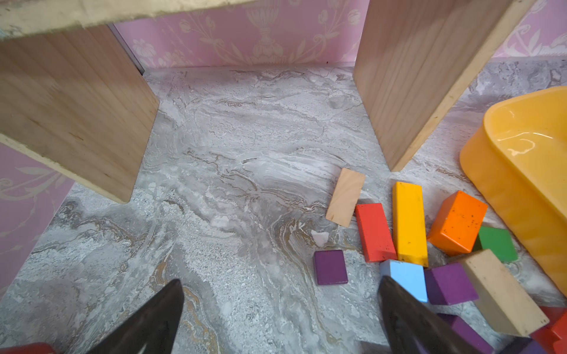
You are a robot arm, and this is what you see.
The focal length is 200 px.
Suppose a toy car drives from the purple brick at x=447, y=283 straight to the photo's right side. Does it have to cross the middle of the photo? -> no
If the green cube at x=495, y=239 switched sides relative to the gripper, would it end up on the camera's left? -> yes
